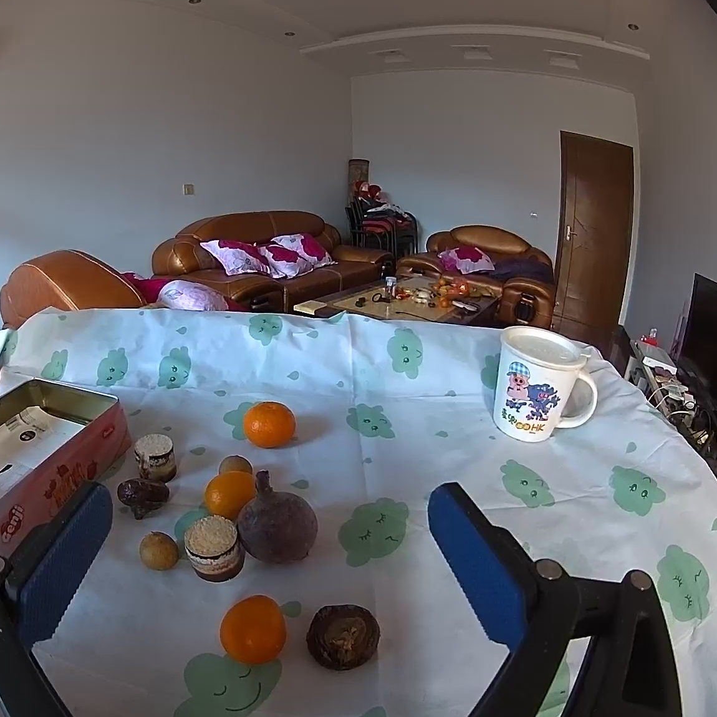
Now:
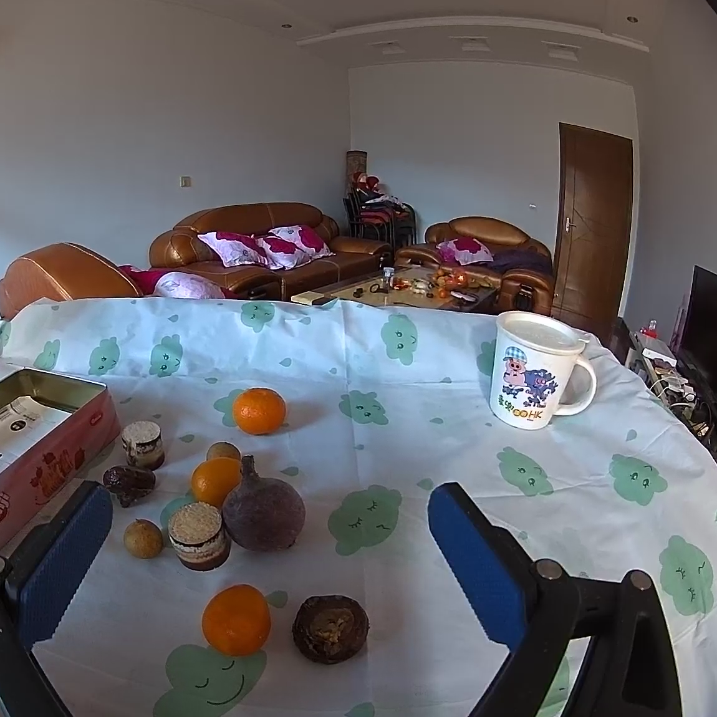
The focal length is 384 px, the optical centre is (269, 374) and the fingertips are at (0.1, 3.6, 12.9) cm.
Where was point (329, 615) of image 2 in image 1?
[342, 624]
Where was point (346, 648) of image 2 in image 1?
[358, 655]
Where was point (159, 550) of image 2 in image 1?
[174, 562]
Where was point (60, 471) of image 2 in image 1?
[73, 483]
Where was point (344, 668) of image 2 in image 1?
[357, 674]
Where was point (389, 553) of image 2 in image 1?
[397, 564]
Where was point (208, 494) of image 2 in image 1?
[222, 507]
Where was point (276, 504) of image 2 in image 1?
[290, 518]
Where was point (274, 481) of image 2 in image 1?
[287, 495]
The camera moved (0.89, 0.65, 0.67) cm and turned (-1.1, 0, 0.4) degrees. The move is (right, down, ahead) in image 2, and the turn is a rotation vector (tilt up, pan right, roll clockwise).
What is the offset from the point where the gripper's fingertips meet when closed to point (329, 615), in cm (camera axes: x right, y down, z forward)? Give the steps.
Match in image 1: (342, 624)
Lens distortion: too large to triangulate
Depth: about 15.9 cm
Right of the camera: about 2.9 cm
Down from the camera: about 11.8 cm
From the fingertips = (right, down, depth) - fingertips = (2.9, 11.8, 15.9) - (0.1, 3.6, 12.9) = (2.8, 8.2, 3.0) cm
Between the fingers? no
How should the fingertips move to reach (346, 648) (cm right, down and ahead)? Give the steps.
Match in image 1: (358, 655)
Lens distortion: too large to triangulate
Depth: about 14.6 cm
Right of the camera: about 3.7 cm
Down from the camera: about 13.0 cm
From the fingertips = (right, down, depth) - fingertips = (3.7, 13.0, 14.6) - (0.1, 3.6, 12.9) = (3.6, 9.4, 1.7) cm
Between the fingers? no
